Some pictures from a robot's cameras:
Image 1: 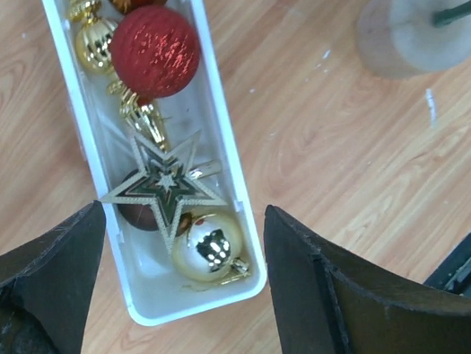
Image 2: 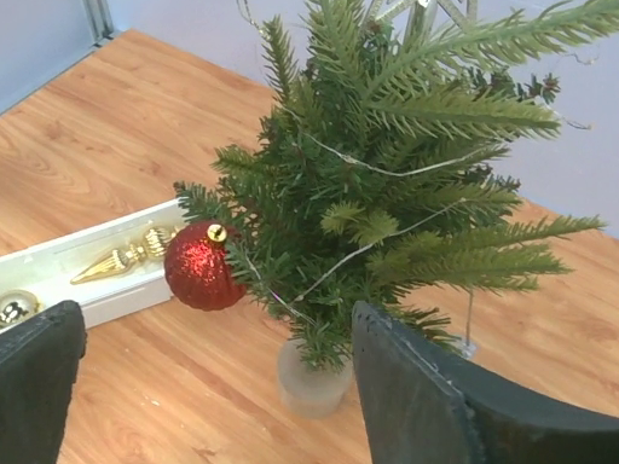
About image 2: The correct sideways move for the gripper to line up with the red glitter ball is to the left.
